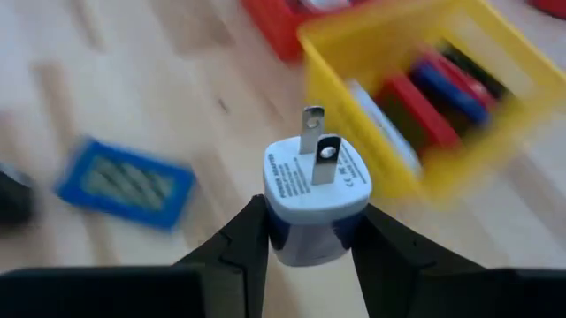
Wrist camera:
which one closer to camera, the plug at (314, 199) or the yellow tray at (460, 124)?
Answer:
plug
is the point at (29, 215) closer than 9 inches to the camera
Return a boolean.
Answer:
True
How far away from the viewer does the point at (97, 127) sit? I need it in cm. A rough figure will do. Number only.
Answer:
18
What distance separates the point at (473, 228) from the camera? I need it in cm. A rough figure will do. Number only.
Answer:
20
